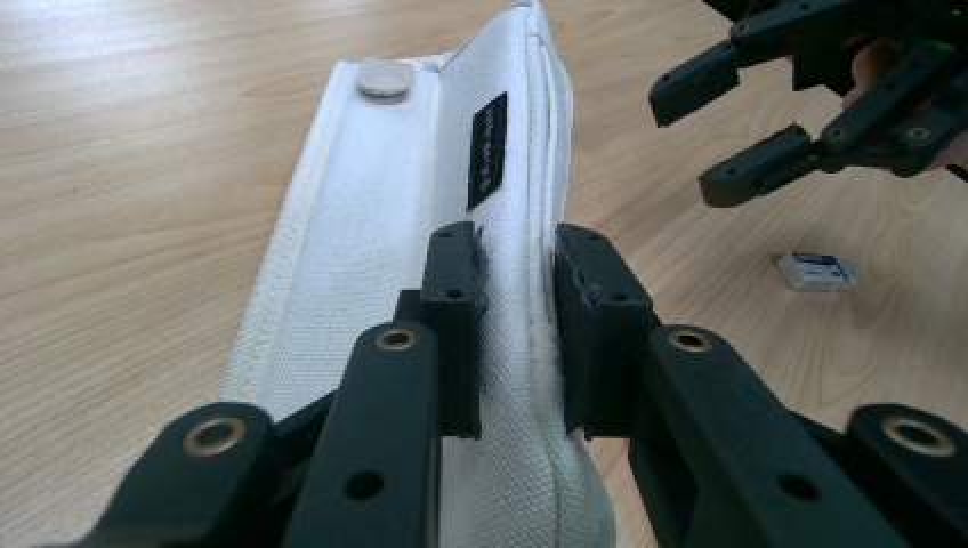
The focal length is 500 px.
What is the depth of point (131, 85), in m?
0.221
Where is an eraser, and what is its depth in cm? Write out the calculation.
Position in the image: (816, 270)
Endpoints: (816, 254), (816, 291)
Size in the image = 291 - 254 = 37 px
Real size ~ 2.1 cm
Depth = focal length * real size / size in the image = 500 * 2.1 / 37 = 28.4 cm
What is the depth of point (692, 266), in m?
0.261
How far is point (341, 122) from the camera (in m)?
0.230
